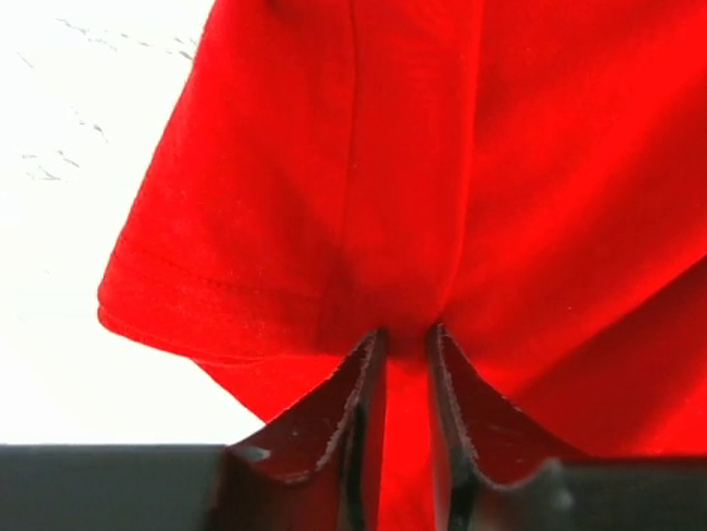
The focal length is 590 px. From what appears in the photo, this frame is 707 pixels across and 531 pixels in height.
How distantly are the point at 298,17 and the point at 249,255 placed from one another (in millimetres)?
53

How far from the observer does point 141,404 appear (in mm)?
199

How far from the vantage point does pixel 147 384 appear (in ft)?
0.635

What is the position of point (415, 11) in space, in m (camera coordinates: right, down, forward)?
(0.012, -0.048, 0.109)

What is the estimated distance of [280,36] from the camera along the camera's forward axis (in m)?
0.120

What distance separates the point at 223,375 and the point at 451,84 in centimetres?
9.9

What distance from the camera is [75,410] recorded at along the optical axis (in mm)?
210

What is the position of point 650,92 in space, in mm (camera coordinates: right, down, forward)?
(60, -35, 112)

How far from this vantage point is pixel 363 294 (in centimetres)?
14.2

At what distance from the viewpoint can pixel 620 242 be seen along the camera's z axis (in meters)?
0.127

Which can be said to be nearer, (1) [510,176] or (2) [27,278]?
(1) [510,176]

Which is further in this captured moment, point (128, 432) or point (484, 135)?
point (128, 432)

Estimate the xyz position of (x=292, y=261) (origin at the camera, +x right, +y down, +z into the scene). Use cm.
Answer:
(-1.4, -0.1, 14.0)

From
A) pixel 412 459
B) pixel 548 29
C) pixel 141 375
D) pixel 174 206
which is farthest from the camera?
pixel 141 375

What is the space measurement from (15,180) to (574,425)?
0.161 metres

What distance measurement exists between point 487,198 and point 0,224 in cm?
13.5

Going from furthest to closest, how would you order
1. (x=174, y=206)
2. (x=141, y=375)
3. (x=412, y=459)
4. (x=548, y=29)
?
(x=141, y=375) > (x=412, y=459) > (x=174, y=206) > (x=548, y=29)

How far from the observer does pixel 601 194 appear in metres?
0.124

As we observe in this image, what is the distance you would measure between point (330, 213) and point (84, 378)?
11.5 cm

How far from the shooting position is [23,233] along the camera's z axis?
17.2 cm

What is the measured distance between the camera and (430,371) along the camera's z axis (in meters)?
0.138

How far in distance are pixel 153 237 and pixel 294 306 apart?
0.035 metres

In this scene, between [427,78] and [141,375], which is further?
[141,375]
